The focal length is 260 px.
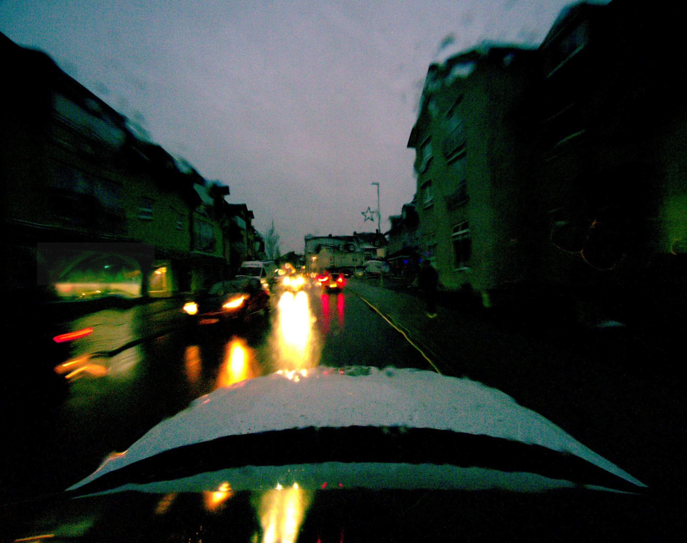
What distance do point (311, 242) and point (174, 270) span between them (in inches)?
2298

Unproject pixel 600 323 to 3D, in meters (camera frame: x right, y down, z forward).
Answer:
(5.17, 1.08, 5.28)

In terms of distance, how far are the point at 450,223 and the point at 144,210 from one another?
54.6 feet

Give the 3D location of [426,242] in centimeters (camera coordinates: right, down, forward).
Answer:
(522, -181, 1725)

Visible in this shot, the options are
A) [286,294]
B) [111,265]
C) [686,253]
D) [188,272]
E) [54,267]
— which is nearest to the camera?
[686,253]

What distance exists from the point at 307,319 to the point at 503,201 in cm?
928

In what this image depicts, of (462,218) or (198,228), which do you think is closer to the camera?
(462,218)

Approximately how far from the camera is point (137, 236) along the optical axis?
1308cm

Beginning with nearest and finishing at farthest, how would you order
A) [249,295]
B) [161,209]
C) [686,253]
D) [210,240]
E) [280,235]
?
[686,253], [249,295], [161,209], [210,240], [280,235]

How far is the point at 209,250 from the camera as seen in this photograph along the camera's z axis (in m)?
20.8

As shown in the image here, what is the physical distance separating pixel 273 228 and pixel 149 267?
18802mm

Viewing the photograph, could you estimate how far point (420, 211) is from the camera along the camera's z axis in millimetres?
17956

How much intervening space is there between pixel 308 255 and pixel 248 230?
122 feet

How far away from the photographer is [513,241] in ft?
35.2

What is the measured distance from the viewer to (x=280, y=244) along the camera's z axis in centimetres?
3210

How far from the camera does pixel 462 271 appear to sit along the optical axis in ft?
42.6

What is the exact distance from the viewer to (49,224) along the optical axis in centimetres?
890

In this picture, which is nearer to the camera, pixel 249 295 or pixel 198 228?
pixel 249 295

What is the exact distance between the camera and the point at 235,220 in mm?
27728

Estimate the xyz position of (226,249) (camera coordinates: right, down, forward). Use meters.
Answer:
(-12.61, -2.14, 26.68)

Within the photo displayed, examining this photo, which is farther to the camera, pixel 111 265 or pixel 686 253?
pixel 111 265

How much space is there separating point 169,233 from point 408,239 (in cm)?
2485

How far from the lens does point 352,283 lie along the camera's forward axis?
63.6 feet
